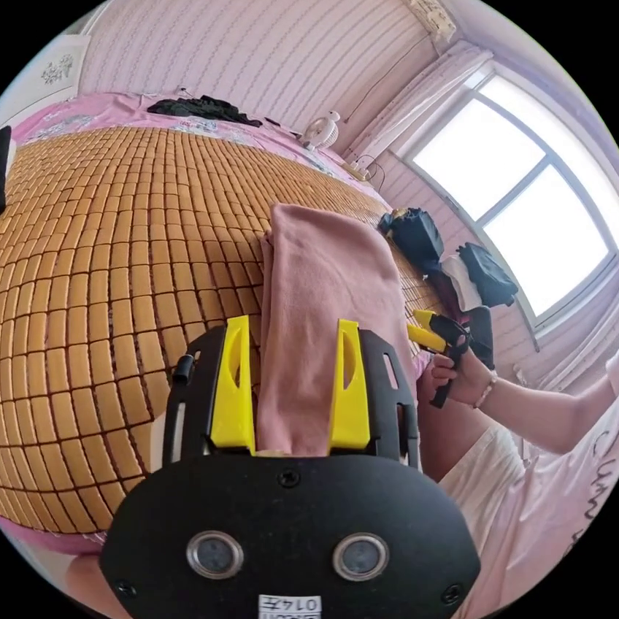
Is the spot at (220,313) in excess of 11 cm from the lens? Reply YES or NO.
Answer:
YES
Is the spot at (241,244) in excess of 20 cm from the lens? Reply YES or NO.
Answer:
YES
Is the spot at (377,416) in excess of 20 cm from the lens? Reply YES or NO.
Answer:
NO
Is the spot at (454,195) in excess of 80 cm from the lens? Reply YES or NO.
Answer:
YES
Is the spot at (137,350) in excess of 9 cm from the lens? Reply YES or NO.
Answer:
YES
